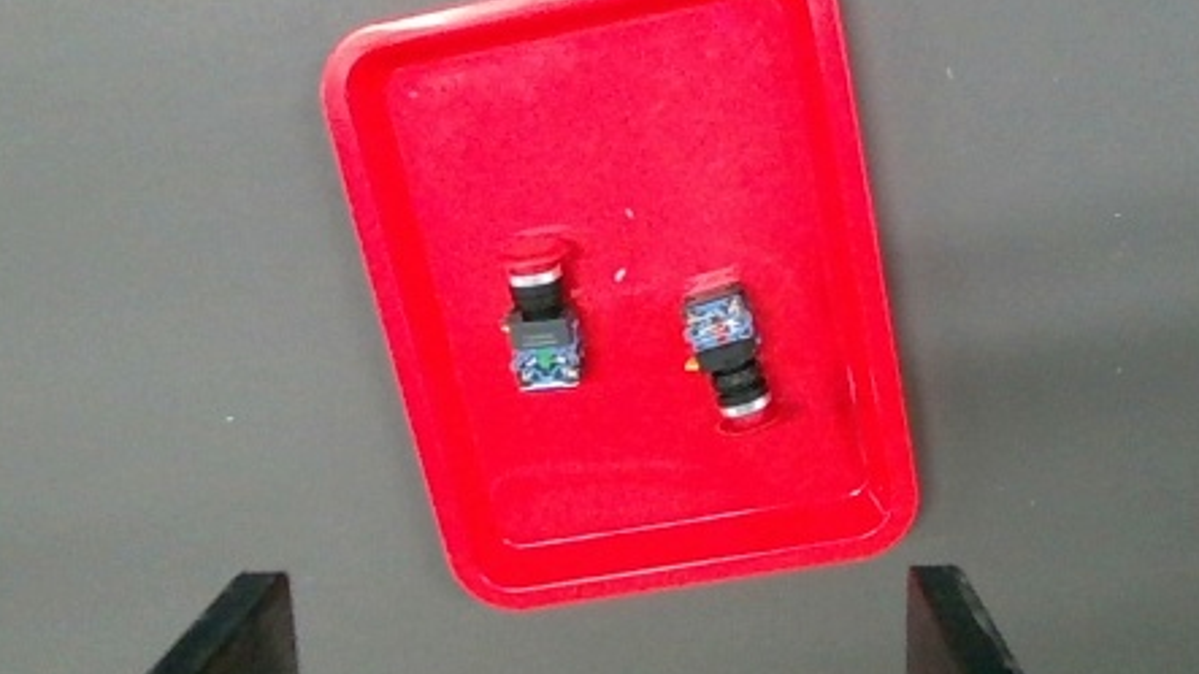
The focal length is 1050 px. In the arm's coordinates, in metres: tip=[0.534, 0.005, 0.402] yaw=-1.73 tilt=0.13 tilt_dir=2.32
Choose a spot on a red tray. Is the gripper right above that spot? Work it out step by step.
Red tray: pixel (407, 161)
Spot straight below the gripper: (711, 214)
Offset right in the picture ≈ -0.164 m
Offset up in the picture ≈ 0.030 m
Picture right, in the arm's axes = (cos(yaw), sin(yaw)) = (cos(-1.73), sin(-1.73)) = (-0.159, -0.987)
Picture up, in the arm's axes = (-sin(yaw), cos(yaw)) = (0.987, -0.159)
Move = offset right × picture right + offset up × picture up = -0.164 × (-0.159, -0.987) + 0.030 × (0.987, -0.159) = (0.056, 0.157) m
New position = tip + move = (0.534, 0.005) + (0.056, 0.157) = (0.590, 0.162) m
Distance to move = √(0.056² + 0.157²) = 0.167 m
Lined up (within 0.02 m)? 0.167 ≥ 0.02, so no
